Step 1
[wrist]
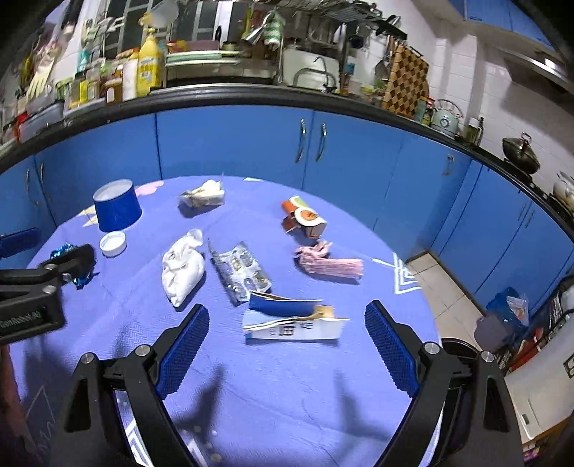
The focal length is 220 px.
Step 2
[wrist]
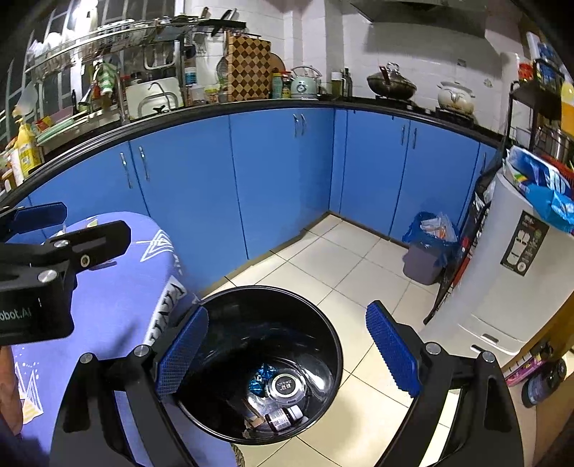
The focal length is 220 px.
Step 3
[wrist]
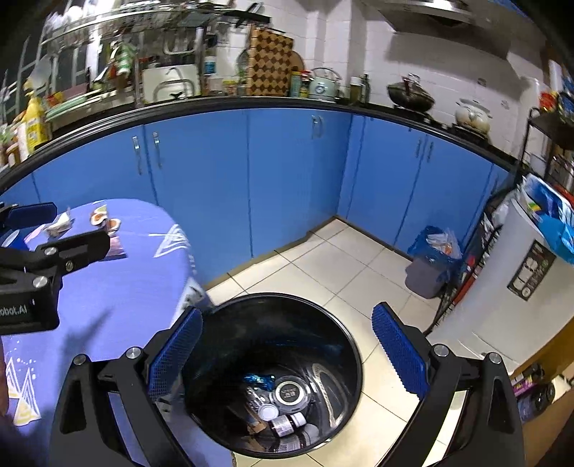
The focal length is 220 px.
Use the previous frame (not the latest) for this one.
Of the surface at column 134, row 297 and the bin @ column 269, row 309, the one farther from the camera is the bin @ column 269, row 309.
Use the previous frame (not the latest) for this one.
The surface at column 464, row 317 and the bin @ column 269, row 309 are 525 mm apart.
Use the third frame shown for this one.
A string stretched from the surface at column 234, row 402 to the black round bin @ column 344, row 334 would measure 285 mm.
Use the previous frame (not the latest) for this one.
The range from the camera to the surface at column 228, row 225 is 906 mm.
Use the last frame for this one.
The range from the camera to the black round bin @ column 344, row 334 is 254 mm.
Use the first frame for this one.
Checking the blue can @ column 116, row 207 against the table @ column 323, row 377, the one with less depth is the table.
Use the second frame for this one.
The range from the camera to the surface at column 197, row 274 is 880 mm.
